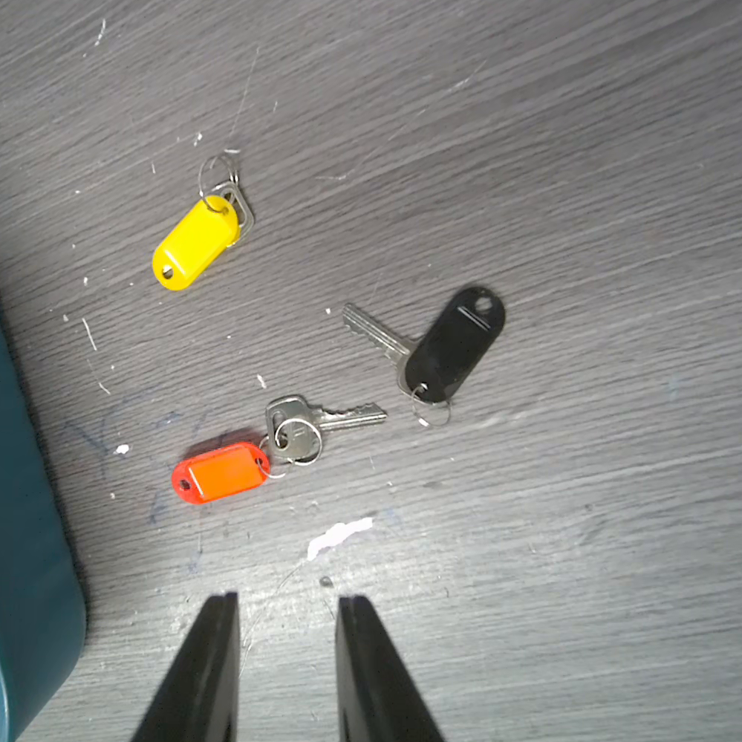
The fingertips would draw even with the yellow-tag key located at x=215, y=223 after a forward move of 157 millimeters.
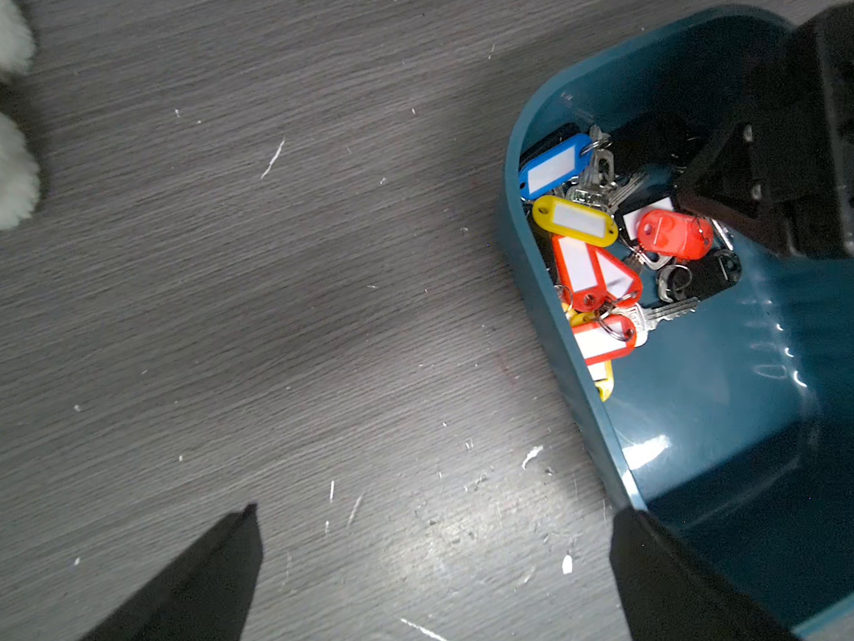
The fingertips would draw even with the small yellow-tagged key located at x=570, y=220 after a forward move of 149 millimeters.
